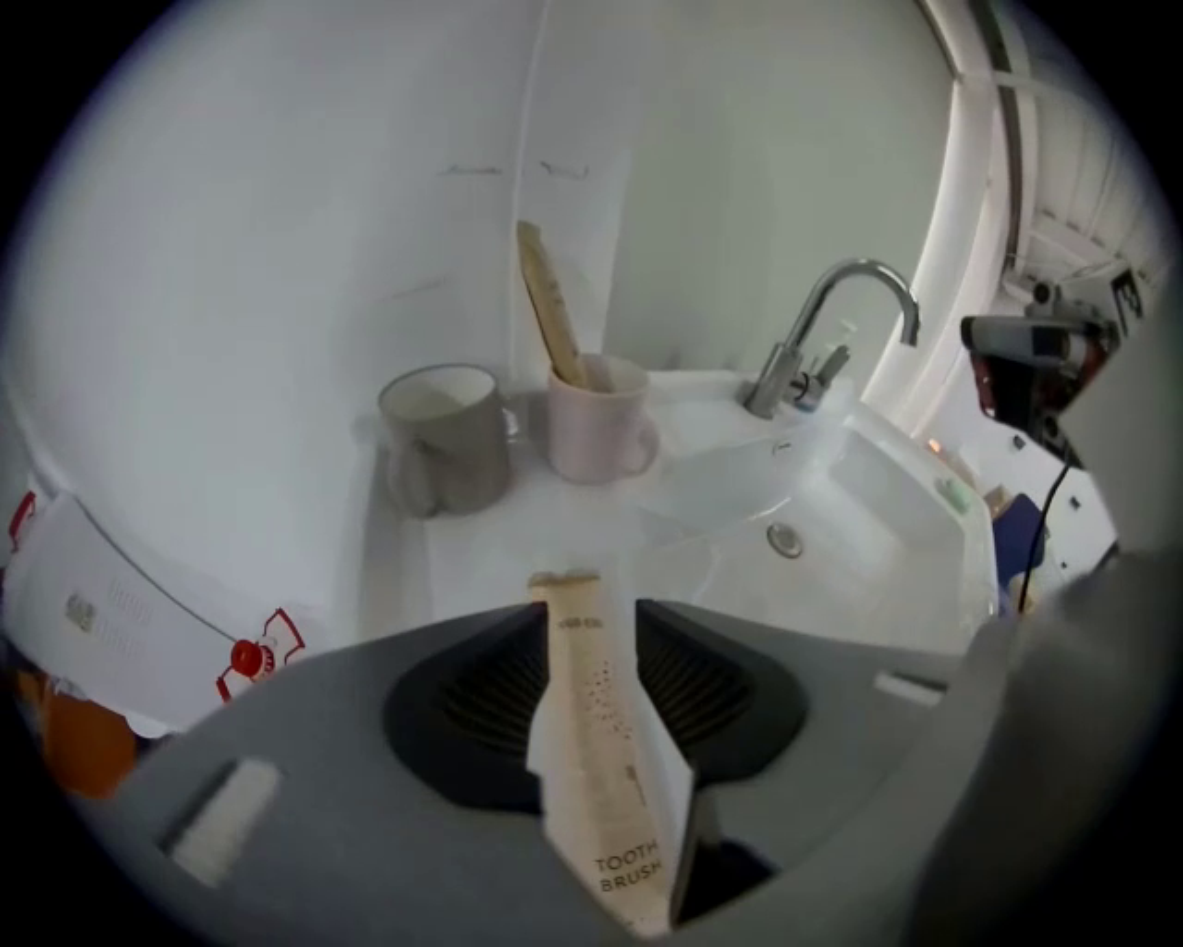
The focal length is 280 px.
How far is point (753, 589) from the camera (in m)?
0.327
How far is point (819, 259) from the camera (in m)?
0.454
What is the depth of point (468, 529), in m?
0.190
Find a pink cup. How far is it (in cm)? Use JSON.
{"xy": [601, 435], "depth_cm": 21.0}
